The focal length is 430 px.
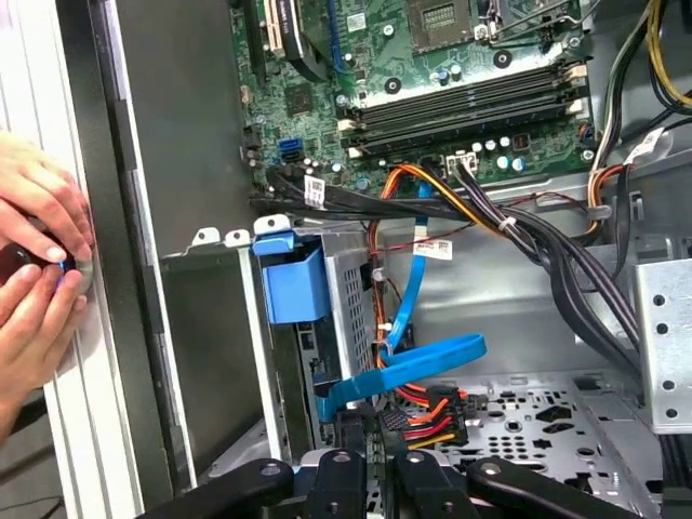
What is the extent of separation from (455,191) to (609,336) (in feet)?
0.379

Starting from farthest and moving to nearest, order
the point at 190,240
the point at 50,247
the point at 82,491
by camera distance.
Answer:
the point at 82,491 → the point at 50,247 → the point at 190,240

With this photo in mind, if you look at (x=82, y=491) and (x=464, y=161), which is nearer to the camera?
(x=464, y=161)

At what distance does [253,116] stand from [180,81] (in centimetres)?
8.9

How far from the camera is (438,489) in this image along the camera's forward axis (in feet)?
0.308

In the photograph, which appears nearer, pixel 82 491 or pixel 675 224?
pixel 675 224

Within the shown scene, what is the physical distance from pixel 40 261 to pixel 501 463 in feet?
1.354

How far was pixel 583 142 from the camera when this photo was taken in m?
0.270

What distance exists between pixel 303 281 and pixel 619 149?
0.759 ft

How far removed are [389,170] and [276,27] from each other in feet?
0.461

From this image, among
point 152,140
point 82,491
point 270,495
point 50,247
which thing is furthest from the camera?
point 82,491

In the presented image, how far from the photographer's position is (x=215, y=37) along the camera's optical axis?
31.7 centimetres

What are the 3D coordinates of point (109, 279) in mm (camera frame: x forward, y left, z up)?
(198, 108, -7)

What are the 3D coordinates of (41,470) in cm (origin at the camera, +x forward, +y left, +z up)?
(125.1, 89.0, -60.9)

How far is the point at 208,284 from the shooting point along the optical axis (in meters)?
0.267

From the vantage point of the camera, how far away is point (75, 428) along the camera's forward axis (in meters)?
0.447

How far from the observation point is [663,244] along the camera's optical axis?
20.0 centimetres

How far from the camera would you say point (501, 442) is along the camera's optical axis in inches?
9.57

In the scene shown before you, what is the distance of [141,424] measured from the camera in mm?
200

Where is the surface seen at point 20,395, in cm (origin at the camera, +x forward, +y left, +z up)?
(41.6, 31.7, -12.8)

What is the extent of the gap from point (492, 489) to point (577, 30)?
0.292 metres

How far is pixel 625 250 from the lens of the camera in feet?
0.710

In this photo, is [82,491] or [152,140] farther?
[82,491]
